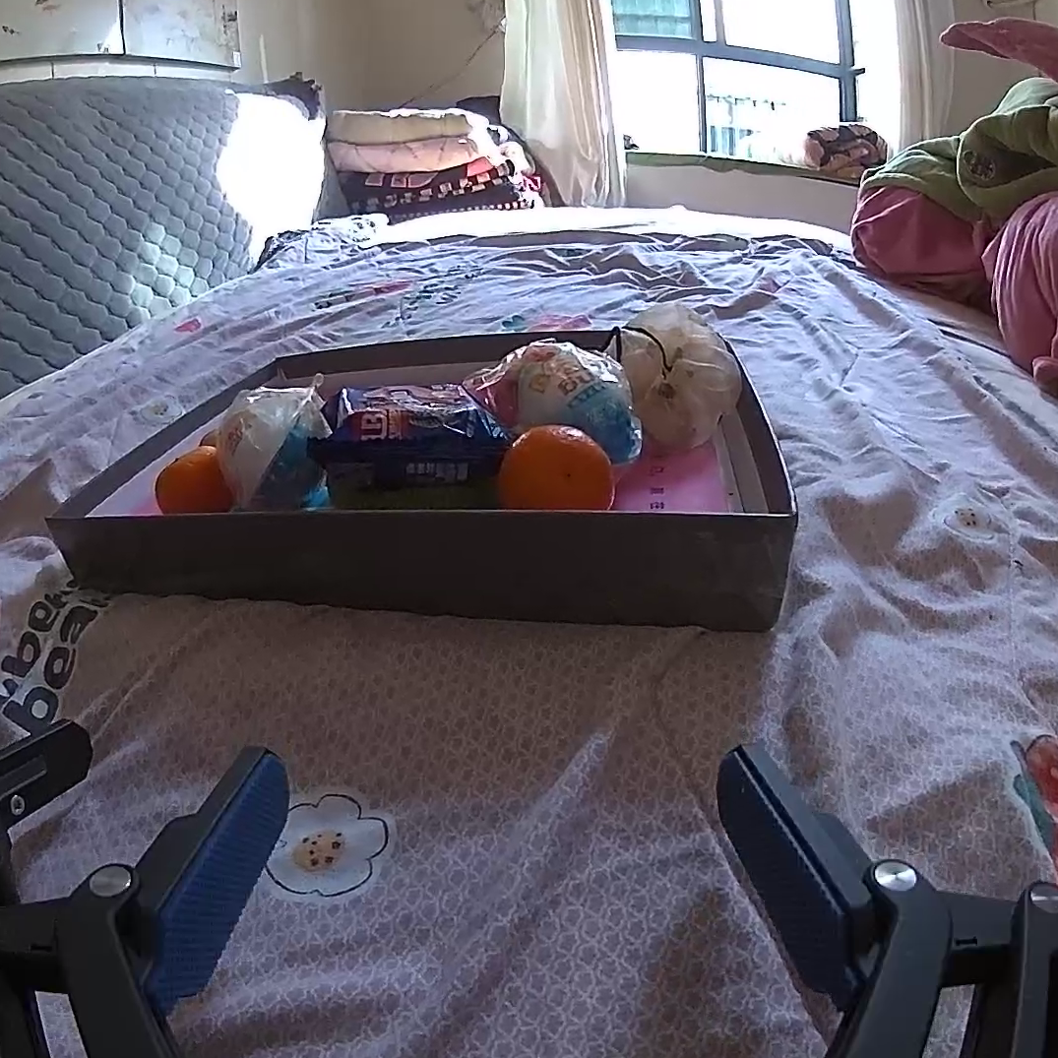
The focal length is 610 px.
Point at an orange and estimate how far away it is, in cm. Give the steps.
Position in the image: (553, 469)
Edges: (500, 467), (611, 467)
Size in the image = 611 − 500 = 111 px
Physical size ≈ 3.6 cm
Depth = focal length × physical size ÷ size in the image = 610 × 3.6 ÷ 111 = 19.8 cm
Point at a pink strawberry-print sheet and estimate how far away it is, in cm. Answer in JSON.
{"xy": [548, 980], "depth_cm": 10.0}
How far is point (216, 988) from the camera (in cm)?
9.9
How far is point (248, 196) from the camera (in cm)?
114.0
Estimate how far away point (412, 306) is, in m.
0.560
